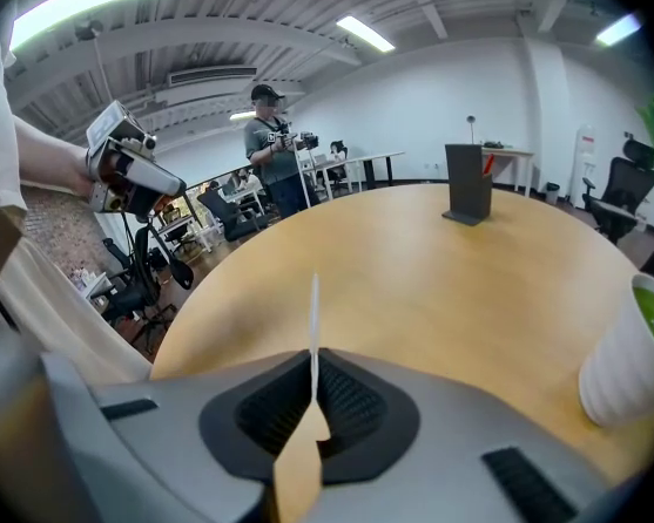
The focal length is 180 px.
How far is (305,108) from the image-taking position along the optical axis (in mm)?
3805

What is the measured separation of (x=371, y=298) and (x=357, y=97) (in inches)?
180.11

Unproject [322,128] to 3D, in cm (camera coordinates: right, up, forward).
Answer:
(-7.0, 346.1, 395.4)

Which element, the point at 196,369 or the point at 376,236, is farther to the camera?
the point at 376,236

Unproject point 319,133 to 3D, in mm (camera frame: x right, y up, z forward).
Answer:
(-138, 3407, 4077)

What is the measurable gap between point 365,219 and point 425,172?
3.803 meters

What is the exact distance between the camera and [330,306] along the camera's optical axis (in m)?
0.237

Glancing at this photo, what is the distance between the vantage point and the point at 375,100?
2855 millimetres

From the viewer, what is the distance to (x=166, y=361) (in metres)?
0.194

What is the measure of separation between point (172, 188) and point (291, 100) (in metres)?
5.787

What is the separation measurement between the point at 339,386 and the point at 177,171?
18.971 feet

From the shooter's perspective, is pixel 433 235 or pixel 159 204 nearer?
pixel 159 204

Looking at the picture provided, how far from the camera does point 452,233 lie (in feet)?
1.021

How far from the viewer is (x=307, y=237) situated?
0.455 m

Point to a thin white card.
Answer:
[312, 312]

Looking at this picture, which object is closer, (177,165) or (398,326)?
(398,326)

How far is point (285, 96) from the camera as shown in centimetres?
384.0

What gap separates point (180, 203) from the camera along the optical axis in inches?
152.68
